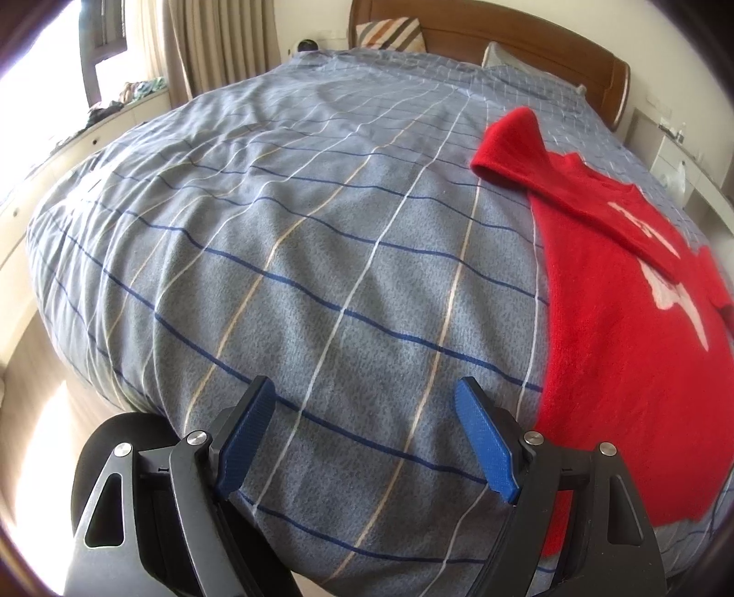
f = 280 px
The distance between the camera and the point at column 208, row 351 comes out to 4.7 in.
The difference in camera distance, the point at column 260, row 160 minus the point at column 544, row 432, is 5.3 in.
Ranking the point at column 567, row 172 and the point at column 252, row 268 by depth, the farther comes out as the point at column 567, row 172.
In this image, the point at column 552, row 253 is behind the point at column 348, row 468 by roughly 2.0 in.
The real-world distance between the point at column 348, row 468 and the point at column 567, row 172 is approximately 15.9 in.
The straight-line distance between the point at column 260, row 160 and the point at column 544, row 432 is 11.7 in.
